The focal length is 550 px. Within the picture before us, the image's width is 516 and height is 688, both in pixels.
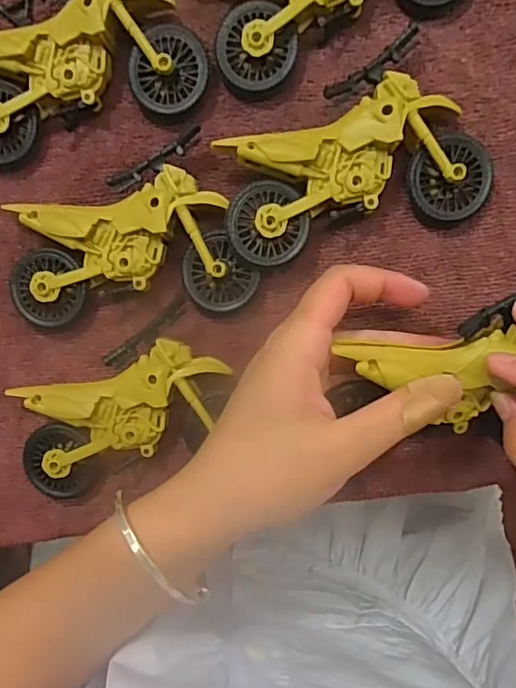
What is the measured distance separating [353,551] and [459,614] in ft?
0.289

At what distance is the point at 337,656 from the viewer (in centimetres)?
24.9

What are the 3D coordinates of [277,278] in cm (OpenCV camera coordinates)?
(0.9, -3.0, 27.0)

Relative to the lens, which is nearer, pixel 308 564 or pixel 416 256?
pixel 416 256

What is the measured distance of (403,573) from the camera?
0.341 metres

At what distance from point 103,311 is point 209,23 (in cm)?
14.2

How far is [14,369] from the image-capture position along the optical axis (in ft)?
0.898

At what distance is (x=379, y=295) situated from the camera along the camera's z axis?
235mm

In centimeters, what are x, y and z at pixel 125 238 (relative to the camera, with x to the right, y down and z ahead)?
(-6.1, -4.8, 25.7)

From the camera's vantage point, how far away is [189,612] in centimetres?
27.1

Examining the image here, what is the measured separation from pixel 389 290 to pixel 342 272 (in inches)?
0.89

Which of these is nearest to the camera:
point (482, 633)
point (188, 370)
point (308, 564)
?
point (188, 370)

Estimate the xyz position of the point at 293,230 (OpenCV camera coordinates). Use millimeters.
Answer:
(16, -50, 256)

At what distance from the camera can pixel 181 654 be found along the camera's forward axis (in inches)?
9.50

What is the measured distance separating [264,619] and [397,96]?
0.258 metres

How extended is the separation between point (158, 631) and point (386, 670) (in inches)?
4.32

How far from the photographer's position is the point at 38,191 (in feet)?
0.900

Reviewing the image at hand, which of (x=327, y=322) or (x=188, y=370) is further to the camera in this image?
(x=188, y=370)

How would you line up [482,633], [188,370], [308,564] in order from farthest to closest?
[482,633] → [308,564] → [188,370]

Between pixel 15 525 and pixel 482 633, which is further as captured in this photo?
pixel 482 633

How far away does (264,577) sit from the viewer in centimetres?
31.1

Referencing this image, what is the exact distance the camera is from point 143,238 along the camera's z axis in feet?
0.847

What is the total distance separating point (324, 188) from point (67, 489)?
0.188 m
